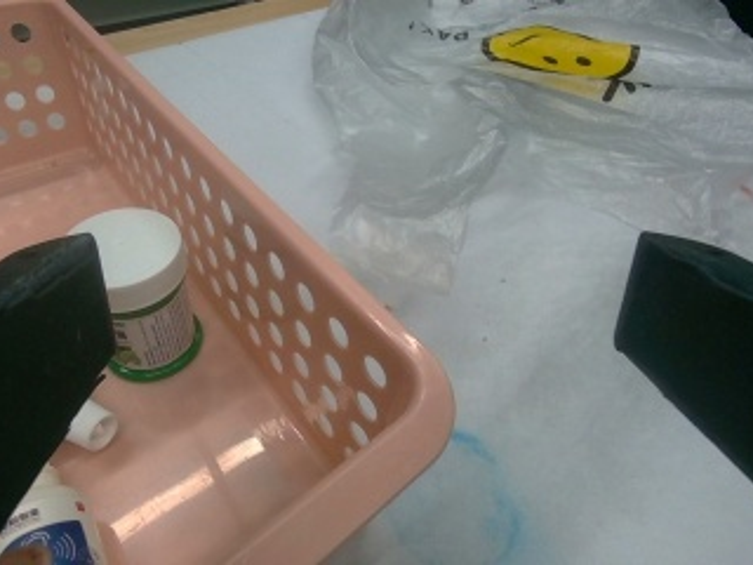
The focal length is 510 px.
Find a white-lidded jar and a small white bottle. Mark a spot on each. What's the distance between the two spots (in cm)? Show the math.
White-lidded jar: pixel (135, 234), depth ≈ 17.5 cm
Small white bottle: pixel (50, 523), depth ≈ 13.4 cm
Gap in the image plane ≈ 8.1 cm
Depth gap = 17.5 - 13.4 = 4.1 cm
Total distance = √(gap in the image plane² + depth gap²) = √(8.1² + 4.1²) = 9.1 cm
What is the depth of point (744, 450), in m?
0.064
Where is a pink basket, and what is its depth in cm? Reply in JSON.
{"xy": [271, 443], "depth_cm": 18.3}
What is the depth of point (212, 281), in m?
0.206
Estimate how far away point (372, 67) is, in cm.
38.7
